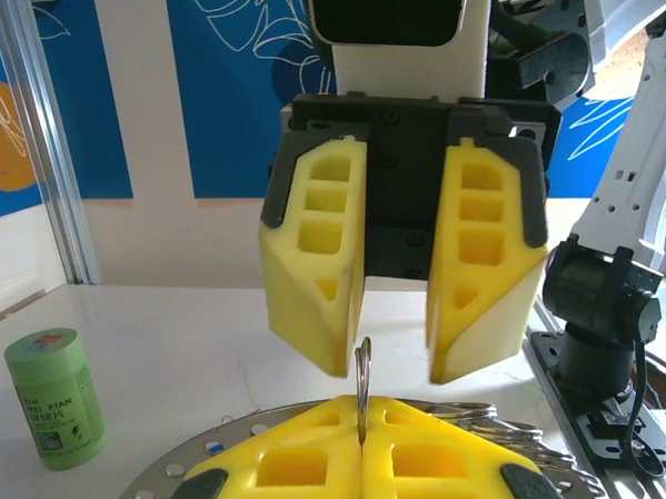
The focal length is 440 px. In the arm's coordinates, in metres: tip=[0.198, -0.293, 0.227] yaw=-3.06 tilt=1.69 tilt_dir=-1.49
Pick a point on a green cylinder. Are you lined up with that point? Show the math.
Green cylinder: at (46, 361)
Where the gripper would land if it went straight down: (363, 421)
Gap right in the picture ≈ -0.244 m
Gap up in the picture ≈ 0.204 m
Picture right, in the arm's axes = (cos(yaw), sin(yaw)) = (cos(-3.06), sin(-3.06)) = (-0.997, -0.082)
Picture up, in the arm's axes = (-sin(yaw), cos(yaw)) = (0.082, -0.997)
Move = gap right · picture right + gap up · picture up = -0.244 · (-0.997, -0.082) + 0.204 · (0.082, -0.997) = (0.260, -0.183) m
New position = tip + move = (0.198, -0.293) + (0.260, -0.183) = (0.458, -0.476) m
Length of the move = √(0.260² + (-0.183)²) = 0.318 m
Lined up (within 0.02 m)? 0.318 ≥ 0.02, so no
